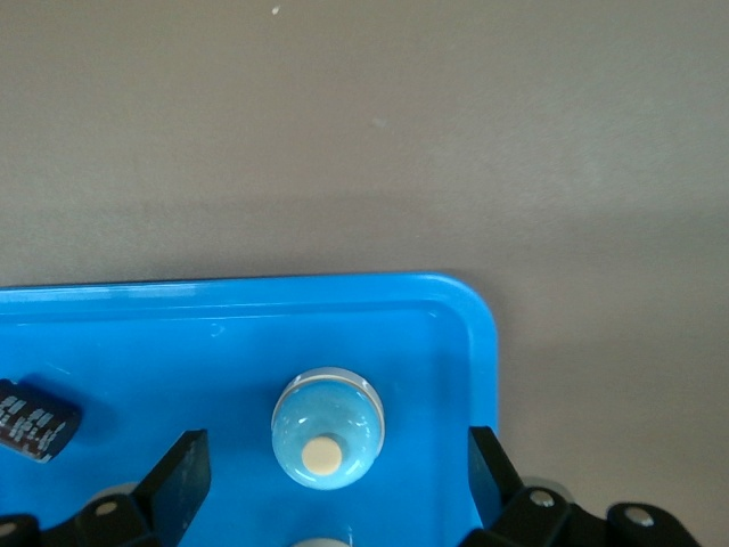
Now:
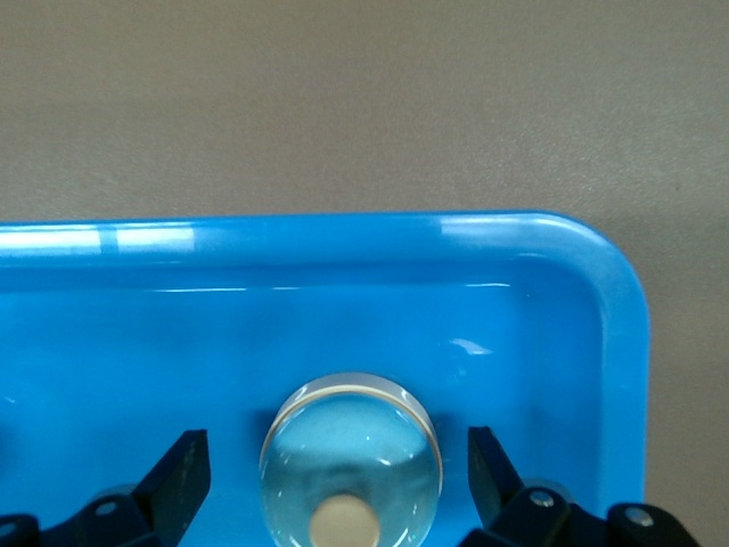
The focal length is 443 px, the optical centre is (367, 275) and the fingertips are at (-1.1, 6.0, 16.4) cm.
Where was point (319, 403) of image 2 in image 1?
[307, 386]
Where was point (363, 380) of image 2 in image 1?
[334, 371]
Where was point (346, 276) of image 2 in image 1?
[320, 307]
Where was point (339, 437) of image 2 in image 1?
[319, 405]
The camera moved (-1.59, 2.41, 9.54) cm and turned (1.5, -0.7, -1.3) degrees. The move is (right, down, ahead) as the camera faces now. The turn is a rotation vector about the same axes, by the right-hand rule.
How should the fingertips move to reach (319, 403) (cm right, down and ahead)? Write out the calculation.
Same point in image 1: (307, 386)
Lens distortion: small
Without the rotation = (307, 386) rotated by (-1.5, 0.7, 1.3) degrees = (309, 397)
Disparity in x = 309 − 319 = -10 px
Pixels from centre = 309 − 367 = -58 px
Depth = (focal length × move right − pixels from centre × move ahead) ÷ disparity = (443 × (-1.59) − (-58) × 9.54) ÷ (-10) = (-704.37 − (-553.32)) ÷ (-10) = -151.05 ÷ (-10) = 15.1 cm
Right of the camera = (x − centre x) × depth ÷ focal length = (319 − 367) × 15.1 ÷ 443 = -1.6 cm
Down from the camera = (y − centre y) × depth ÷ focal length = (403 − 275) × 15.1 ÷ 443 = 4.4 cm
Offset = (right, down, depth) − fingertips = (-1.6, 4.4, 15.1) − (-1.1, 6.0, 16.4) = (-0.5, -1.6, -1.3) cm
Between the fingers? maybe
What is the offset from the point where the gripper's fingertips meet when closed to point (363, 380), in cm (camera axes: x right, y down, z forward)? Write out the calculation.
Same point in image 1: (334, 371)
Lens distortion: small
Without the rotation = (334, 371) rotated by (-1.5, 0.7, 1.3) degrees = (337, 382)
Disparity in x = 337 − 363 = -26 px
Pixels from centre = 337 − 367 = -30 px
Depth = (focal length × move right − pixels from centre × move ahead) ÷ disparity = (443 × (-1.59) − (-30) × 9.54) ÷ (-26) = (-704.37 − (-286.2)) ÷ (-26) = -418.17 ÷ (-26) = 16.1 cm
Right of the camera = (x − centre x) × depth ÷ focal length = (363 − 367) × 16.1 ÷ 443 = -0.1 cm
Down from the camera = (y − centre y) × depth ÷ focal length = (380 − 275) × 16.1 ÷ 443 = 3.8 cm
Offset = (right, down, depth) − fingertips = (-0.1, 3.8, 16.1) − (-1.1, 6.0, 16.4) = (1.0, -2.2, -0.3) cm
Between the fingers? no
